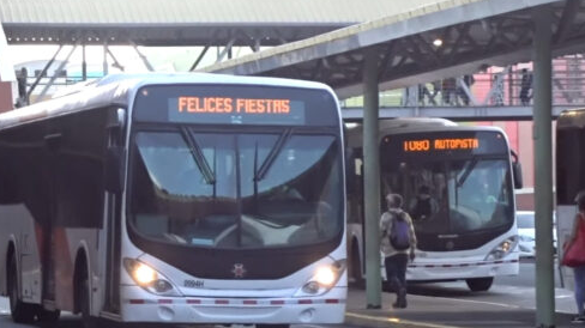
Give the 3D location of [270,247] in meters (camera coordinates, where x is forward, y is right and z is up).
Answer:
(19.18, -0.25, -0.94)

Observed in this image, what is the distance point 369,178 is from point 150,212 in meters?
8.16

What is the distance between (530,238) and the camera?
54697mm

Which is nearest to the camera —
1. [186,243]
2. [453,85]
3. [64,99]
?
[186,243]

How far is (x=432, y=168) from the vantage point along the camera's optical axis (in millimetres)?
31972

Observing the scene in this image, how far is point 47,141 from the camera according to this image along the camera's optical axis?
73.6 ft

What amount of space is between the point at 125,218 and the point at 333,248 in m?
2.43

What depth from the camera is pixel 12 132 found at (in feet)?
81.8

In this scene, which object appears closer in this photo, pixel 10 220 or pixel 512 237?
pixel 10 220

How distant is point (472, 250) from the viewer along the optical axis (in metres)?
31.4

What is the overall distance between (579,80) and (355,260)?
2063 cm

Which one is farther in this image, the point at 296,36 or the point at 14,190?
the point at 296,36

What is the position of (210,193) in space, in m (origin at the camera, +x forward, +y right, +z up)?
(19.02, -0.92, -0.33)

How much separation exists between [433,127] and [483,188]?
1531 mm

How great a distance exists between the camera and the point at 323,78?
30929 millimetres

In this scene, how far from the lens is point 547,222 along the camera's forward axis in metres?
21.8

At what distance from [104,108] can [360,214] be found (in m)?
14.2

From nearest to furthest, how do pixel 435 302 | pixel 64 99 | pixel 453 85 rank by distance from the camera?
pixel 64 99, pixel 435 302, pixel 453 85

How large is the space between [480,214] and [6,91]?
25.7m

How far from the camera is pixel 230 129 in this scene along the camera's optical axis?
19341 mm

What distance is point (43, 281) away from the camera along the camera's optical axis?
2273 cm

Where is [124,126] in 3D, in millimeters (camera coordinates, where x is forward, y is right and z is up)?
(19019, -1881, 422)

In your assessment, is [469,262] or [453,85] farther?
[453,85]
